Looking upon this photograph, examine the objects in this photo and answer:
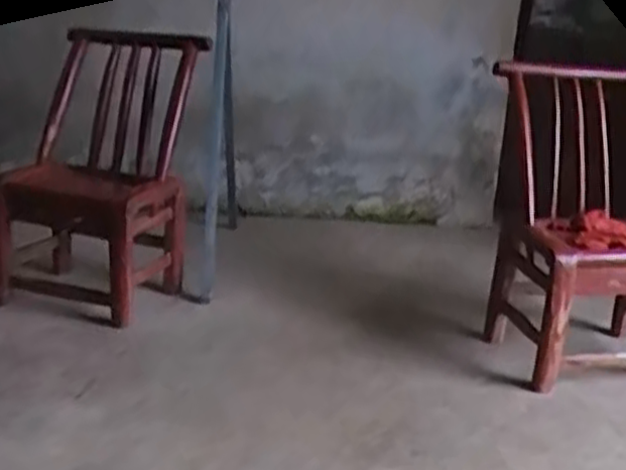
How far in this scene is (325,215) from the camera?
91.26 inches

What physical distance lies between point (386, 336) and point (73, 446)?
710mm

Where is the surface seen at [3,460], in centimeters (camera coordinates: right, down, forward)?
(-50.3, 36.6, 127.2)

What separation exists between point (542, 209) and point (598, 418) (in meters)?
0.45

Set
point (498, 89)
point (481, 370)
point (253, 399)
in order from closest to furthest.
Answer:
point (253, 399), point (481, 370), point (498, 89)

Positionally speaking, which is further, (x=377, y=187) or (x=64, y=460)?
(x=377, y=187)

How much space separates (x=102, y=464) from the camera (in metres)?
1.23

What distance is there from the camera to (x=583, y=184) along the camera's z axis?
1684mm

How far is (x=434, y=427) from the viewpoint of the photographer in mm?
1399

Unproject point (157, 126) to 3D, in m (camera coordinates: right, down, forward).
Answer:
(-0.299, -0.209, 1.501)

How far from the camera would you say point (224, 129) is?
1.68 meters

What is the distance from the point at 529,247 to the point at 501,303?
0.13 metres

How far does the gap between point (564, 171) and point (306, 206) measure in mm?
822

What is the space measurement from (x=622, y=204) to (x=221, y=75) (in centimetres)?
92.6

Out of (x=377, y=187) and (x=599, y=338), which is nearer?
(x=599, y=338)

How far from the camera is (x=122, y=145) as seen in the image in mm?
1511

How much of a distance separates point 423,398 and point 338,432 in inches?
8.58

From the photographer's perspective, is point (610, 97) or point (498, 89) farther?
point (498, 89)

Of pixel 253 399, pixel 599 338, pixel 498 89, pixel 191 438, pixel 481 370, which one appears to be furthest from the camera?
pixel 498 89

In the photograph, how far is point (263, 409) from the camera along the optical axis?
4.376ft

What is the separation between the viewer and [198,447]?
122.0cm

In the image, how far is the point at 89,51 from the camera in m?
1.42

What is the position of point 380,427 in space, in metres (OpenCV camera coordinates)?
(0.120, 0.342, 1.380)
